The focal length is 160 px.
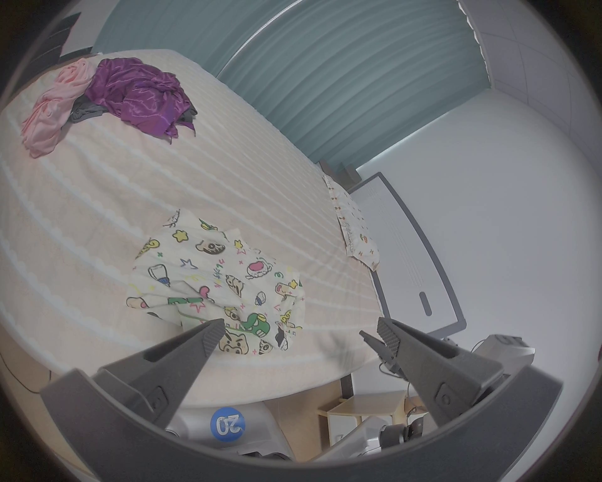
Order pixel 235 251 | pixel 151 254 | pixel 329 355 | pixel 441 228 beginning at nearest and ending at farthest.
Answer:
pixel 151 254, pixel 235 251, pixel 329 355, pixel 441 228

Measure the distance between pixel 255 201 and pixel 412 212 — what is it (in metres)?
1.187

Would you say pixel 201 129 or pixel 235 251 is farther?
pixel 201 129

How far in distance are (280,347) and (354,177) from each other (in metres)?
1.745

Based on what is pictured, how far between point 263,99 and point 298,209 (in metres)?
1.200

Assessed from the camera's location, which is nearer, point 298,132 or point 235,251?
point 235,251

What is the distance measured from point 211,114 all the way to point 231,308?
71.1 cm

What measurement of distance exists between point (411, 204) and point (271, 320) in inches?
53.05

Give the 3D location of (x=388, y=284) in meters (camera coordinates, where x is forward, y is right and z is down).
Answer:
(1.010, 0.601, 0.294)

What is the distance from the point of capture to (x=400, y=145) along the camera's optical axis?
142.9cm

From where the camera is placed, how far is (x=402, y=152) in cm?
138.6

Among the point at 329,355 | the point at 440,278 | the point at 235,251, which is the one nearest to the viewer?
the point at 235,251

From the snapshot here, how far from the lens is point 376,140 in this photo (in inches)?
57.87

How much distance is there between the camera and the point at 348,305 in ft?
2.020

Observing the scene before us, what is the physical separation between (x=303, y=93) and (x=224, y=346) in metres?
1.678

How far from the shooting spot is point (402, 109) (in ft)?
3.821

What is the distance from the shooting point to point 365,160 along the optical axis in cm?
167.0

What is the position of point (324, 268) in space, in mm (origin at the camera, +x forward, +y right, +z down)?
(602, 91, 102)

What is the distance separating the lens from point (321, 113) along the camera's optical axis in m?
1.245

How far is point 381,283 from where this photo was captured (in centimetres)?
104.1

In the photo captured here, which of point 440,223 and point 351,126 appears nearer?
point 440,223

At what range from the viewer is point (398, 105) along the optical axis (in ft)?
3.753

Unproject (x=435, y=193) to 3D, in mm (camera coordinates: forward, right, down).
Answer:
(1012, 1056, -374)
